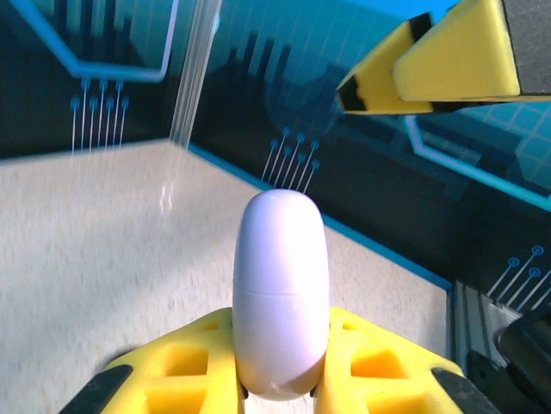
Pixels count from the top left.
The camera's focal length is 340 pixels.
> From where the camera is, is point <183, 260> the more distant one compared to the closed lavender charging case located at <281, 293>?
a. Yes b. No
a
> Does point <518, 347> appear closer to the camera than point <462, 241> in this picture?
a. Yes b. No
a
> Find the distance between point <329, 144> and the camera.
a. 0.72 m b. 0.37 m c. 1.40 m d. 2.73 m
a
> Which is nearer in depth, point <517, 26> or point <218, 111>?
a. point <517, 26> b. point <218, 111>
a
